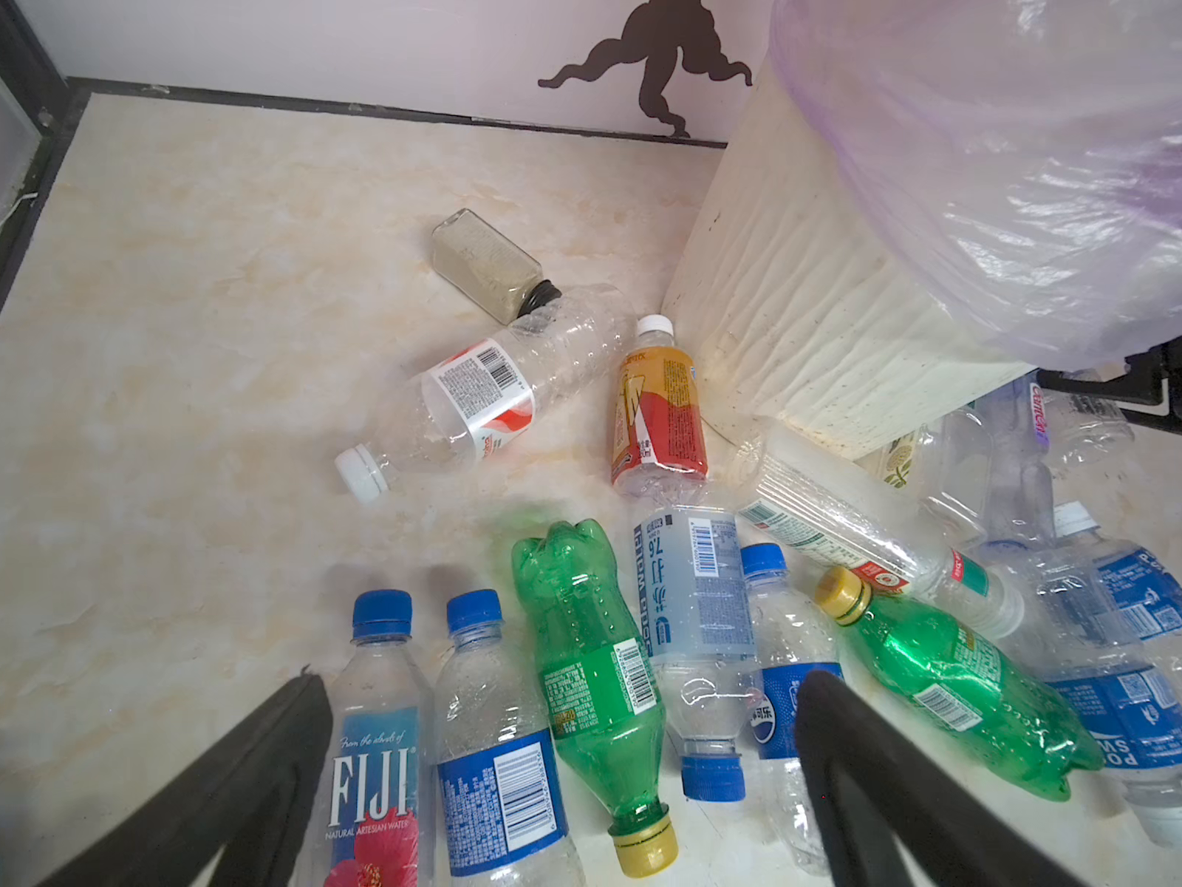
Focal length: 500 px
(1) The red-and-white label near (482, 383): how wide? [centimetres] Answer in a sentence.
Solution: The physical width of the red-and-white label near (482, 383) comes out to 5 centimeters.
(2) Say which is nearer to the lens: the red-and-white label near (482, 383) or the green bottle near (595, 675). Answer in a sentence.
Solution: From the camera's viewpoint, the closer of the red-and-white label near (482, 383) and the green bottle near (595, 675) is the green bottle.
